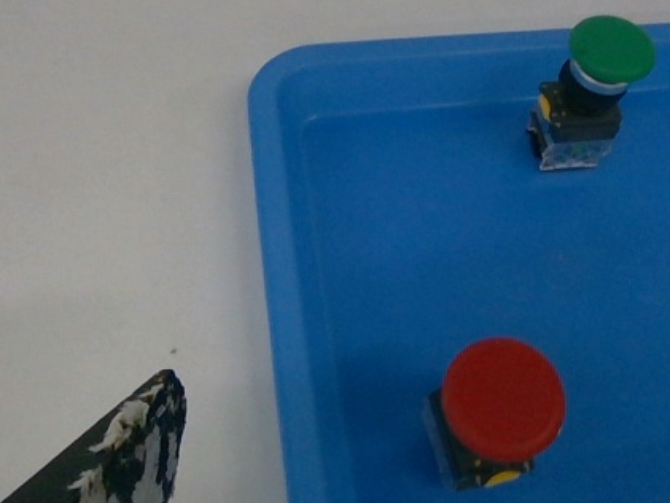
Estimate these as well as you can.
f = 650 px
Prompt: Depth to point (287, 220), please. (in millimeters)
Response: 272 mm

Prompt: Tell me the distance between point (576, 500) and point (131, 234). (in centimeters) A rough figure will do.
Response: 22 cm

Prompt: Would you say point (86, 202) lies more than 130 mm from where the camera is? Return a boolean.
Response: true

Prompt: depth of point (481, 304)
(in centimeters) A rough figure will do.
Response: 29 cm

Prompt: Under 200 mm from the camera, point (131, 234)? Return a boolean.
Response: false

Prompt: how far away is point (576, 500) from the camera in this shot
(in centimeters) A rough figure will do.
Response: 25 cm

